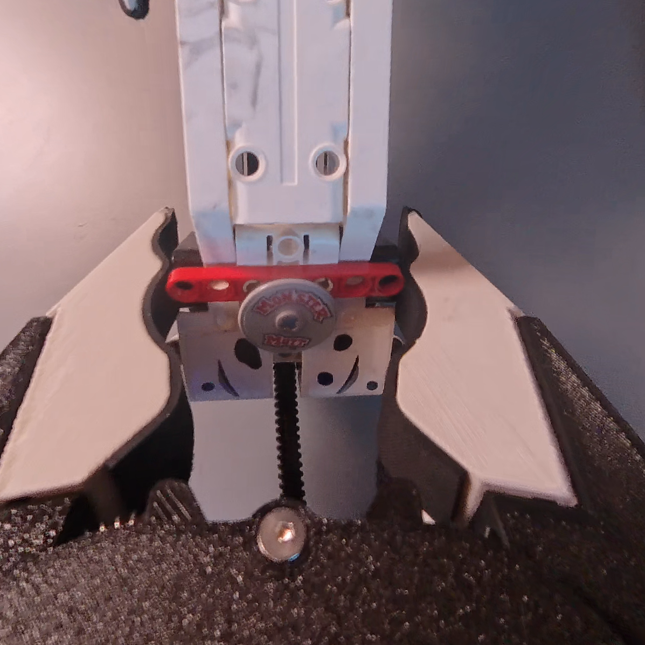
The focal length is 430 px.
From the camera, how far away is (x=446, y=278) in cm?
10.4

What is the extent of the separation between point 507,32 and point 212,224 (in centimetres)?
17.6

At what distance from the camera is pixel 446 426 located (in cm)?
7.4

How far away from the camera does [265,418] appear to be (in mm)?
176

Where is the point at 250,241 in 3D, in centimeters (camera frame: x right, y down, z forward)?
(-1.6, -1.8, 9.2)

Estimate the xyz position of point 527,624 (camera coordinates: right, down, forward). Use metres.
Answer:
(0.021, 0.030, 0.052)

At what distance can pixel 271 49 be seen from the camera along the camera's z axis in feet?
0.25

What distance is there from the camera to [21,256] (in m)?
0.17

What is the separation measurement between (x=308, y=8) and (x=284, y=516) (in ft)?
0.28

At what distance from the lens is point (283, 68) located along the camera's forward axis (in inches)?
3.05

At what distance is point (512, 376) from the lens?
83 millimetres

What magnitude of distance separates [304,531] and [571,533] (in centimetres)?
3.5

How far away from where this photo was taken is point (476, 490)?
0.07 meters

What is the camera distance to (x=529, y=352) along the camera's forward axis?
0.09 metres

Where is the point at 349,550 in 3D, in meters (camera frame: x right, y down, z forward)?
(0.003, 0.026, 0.055)
